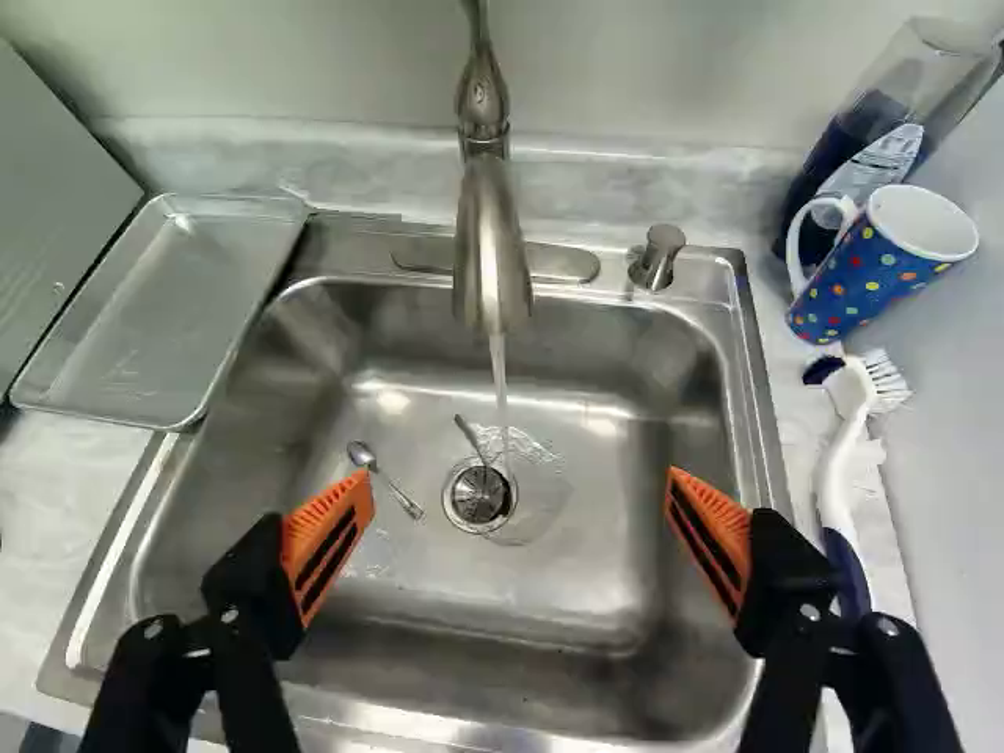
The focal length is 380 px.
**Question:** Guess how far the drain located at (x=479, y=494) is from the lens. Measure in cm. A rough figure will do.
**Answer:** 58

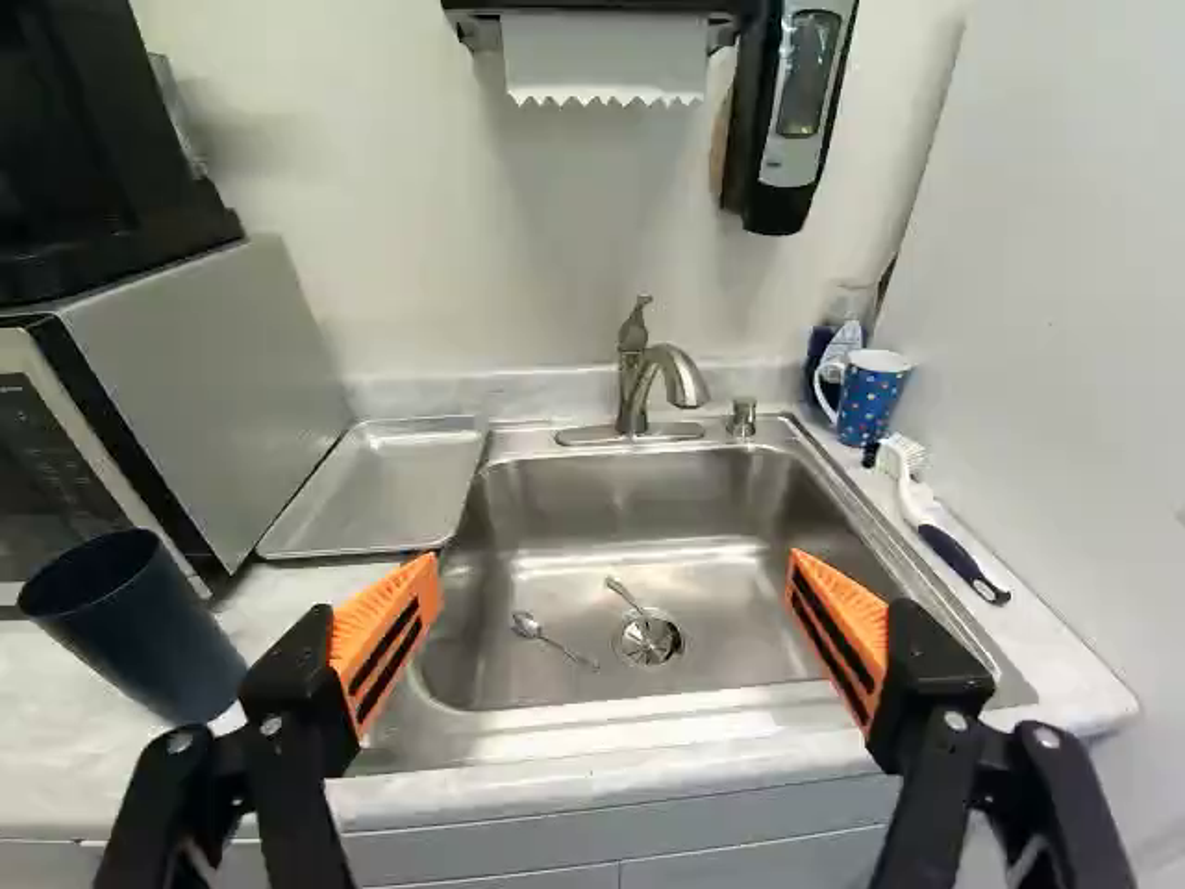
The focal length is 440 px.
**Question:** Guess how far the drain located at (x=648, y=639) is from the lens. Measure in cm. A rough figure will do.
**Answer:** 70

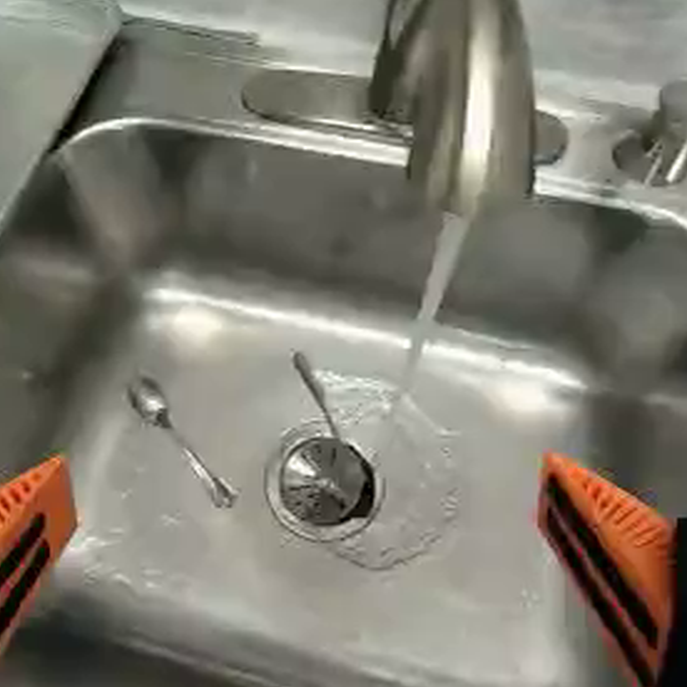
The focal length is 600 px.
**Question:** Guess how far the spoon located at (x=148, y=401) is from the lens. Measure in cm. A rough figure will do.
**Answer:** 60

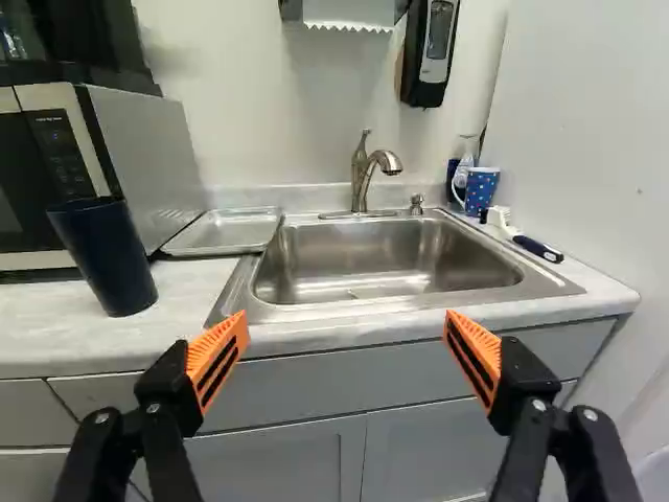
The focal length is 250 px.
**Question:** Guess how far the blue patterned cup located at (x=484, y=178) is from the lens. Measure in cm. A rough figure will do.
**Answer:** 75

